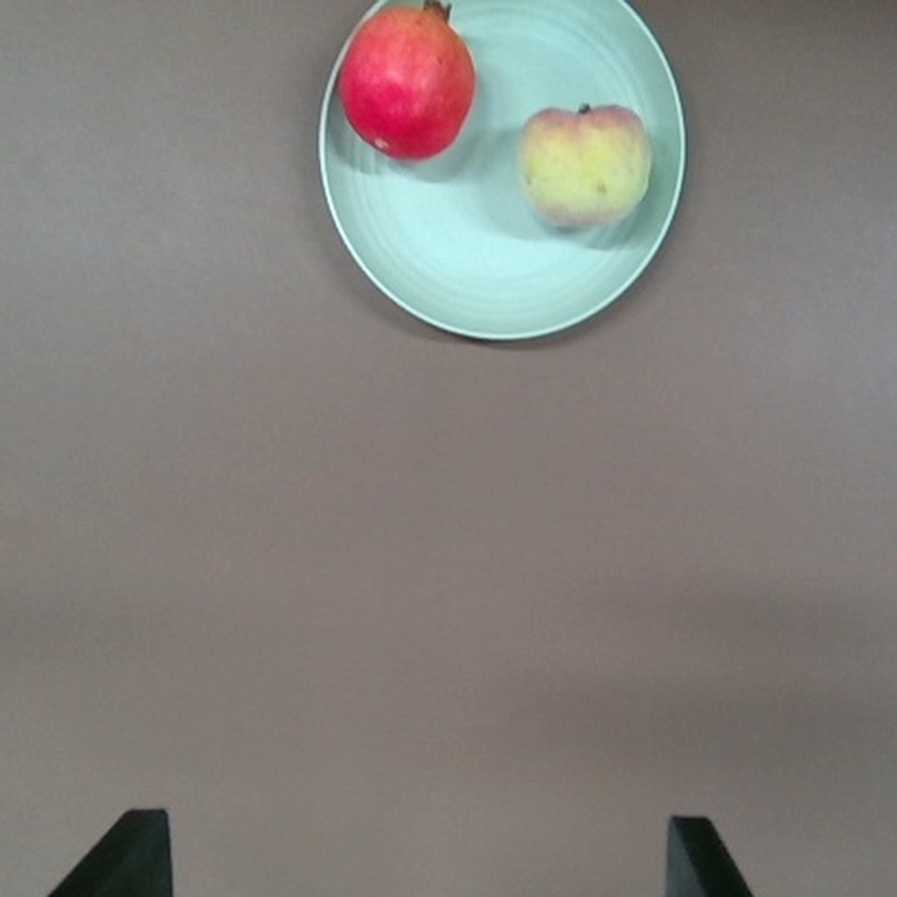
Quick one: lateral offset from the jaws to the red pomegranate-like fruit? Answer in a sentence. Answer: The lateral offset of the red pomegranate-like fruit from the gripper fingertips is 2.8 cm left.
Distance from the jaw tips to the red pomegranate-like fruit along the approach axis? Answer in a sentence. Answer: The approach depth from the fingertips to the red pomegranate-like fruit is about 33.4 cm.
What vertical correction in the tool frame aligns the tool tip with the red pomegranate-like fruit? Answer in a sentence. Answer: In the end effector's frame, the red pomegranate-like fruit's up/down displacement from the approach line is 27.5 cm up.
